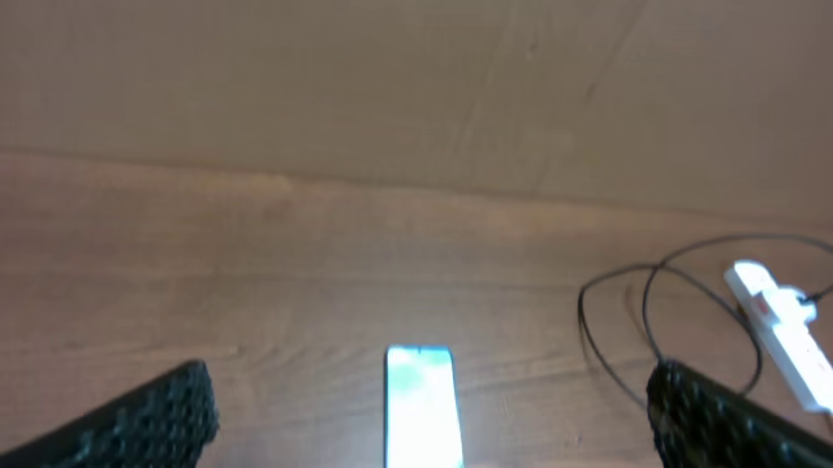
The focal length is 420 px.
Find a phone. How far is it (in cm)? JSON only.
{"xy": [423, 442], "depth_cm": 41.7}
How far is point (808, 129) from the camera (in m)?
0.599
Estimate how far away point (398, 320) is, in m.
0.500
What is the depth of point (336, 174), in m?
0.615
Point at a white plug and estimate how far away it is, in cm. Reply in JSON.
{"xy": [771, 300], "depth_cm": 56.8}
